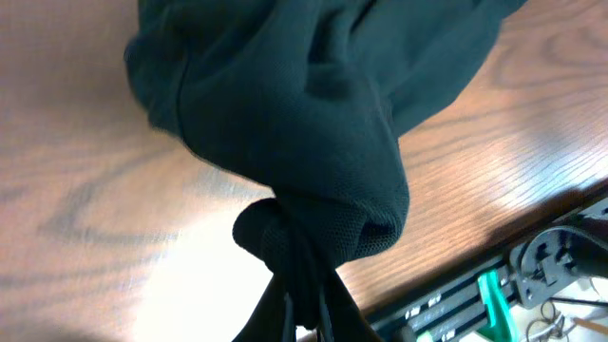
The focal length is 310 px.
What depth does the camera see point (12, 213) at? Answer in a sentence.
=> I'd say 217 mm.
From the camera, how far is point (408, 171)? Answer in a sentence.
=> I'd estimate 312 mm.
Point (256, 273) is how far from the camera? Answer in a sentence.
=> I'd estimate 266 mm.
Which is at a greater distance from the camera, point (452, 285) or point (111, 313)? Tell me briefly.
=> Point (452, 285), by depth.
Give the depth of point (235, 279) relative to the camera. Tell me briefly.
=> 260 mm from the camera.
